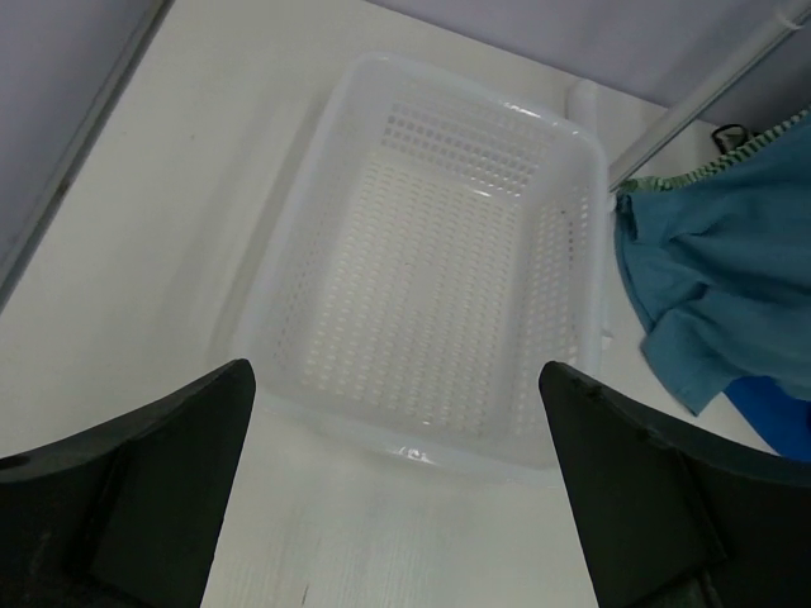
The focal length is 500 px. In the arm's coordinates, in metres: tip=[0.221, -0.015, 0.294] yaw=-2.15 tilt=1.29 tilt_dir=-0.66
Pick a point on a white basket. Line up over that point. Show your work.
White basket: at (432, 266)
Where the gripper would land: (313, 466)
Error right in the image ≈ 0.102 m
Error up in the image ≈ 0.195 m
Image right, in the arm's axes = (cos(yaw), sin(yaw)) = (cos(-2.15), sin(-2.15)) = (-0.547, -0.837)
Image up, in the arm's axes = (-sin(yaw), cos(yaw)) = (0.837, -0.547)
Move = error right × image right + error up × image up = 0.102 × (-0.547, -0.837) + 0.195 × (0.837, -0.547) = (0.107, -0.192) m
Target = tip + move = (0.221, -0.015) + (0.107, -0.192) = (0.328, -0.207) m
Distance to move = √(0.107² + (-0.192)²) = 0.220 m
Lined up to begin with (within 0.02 m)? 0.220 ≥ 0.02, so no
